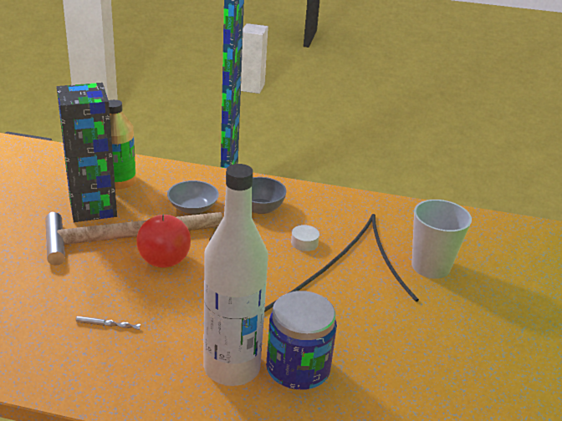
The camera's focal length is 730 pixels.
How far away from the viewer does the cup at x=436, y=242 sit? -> 1.102 m
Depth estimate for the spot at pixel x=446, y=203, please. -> 1.153 m
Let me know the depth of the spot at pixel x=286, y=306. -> 0.917 m
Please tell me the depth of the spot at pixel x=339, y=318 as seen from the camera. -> 1.058 m
